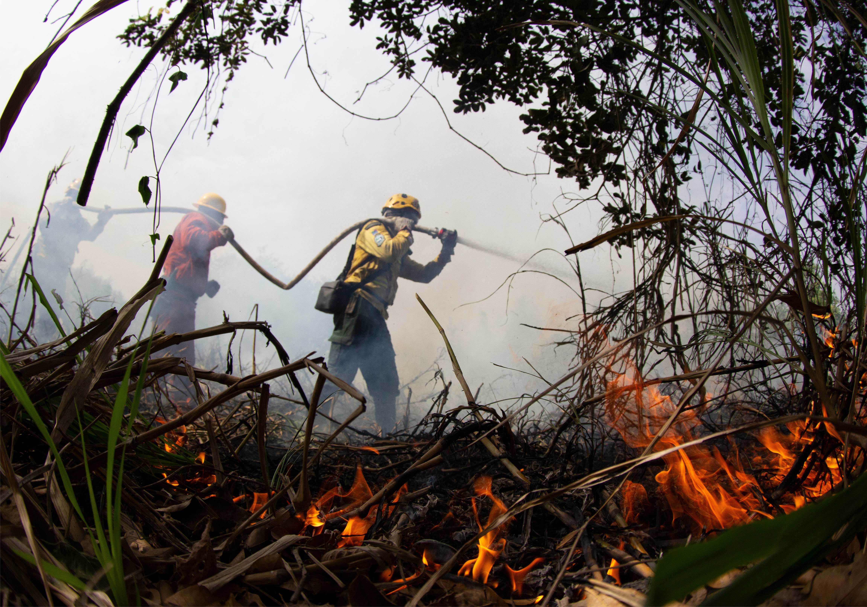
How far is the dark trousers near x=368, y=361 from where the picture was taken? Give it in feet.
~13.6 ft
How far is the fire hose from where the picture was taken? Give it in feet.
~15.6 ft
How far is the firefighter in yellow jacket near x=376, y=298 from where the picture was taken? Give it in feet.
~13.5 ft
How far is the yellow fire jacket near x=389, y=254 from where the picture was taken? Give it in feet.
~13.4 ft
The yellow fire jacket near x=389, y=254 width? Give it in feet.
~2.0 ft
